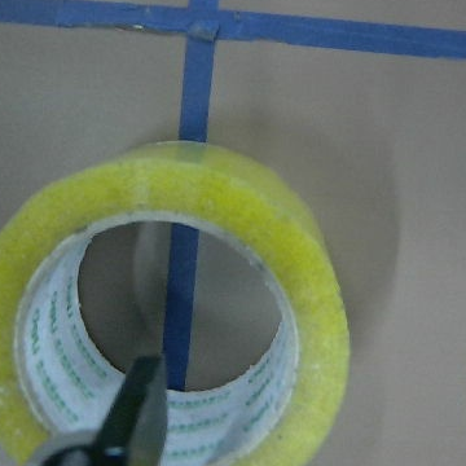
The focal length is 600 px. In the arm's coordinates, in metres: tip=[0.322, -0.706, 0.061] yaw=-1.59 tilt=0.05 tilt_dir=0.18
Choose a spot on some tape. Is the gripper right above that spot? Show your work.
Tape: at (42, 379)
Where the gripper would land: (316, 361)
Offset right in the image: about -0.082 m
Offset up in the image: about -0.008 m
Image right, in the arm's axes = (cos(yaw), sin(yaw)) = (cos(-1.59), sin(-1.59)) = (-0.019, -1.000)
Image up, in the arm's axes = (-sin(yaw), cos(yaw)) = (1.000, -0.019)
Move = offset right * image right + offset up * image up = -0.082 * (-0.019, -1.000) + (-0.008) * (1.000, -0.019) = (-0.006, 0.082) m
Target = tip + move = (0.322, -0.706) + (-0.006, 0.082) = (0.316, -0.624) m
Distance to move = sqrt((-0.006)^2 + 0.082^2) = 0.082 m
Lined up (within 0.02 m)? 0.082 >= 0.02, so no
